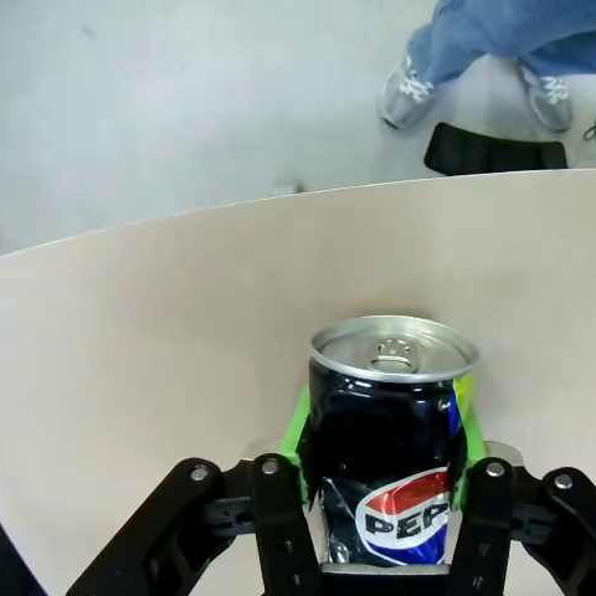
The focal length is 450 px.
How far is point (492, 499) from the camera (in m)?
0.096
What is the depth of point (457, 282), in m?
0.155
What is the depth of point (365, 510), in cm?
12.3
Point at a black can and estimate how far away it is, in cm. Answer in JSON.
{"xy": [391, 379], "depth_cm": 12.1}
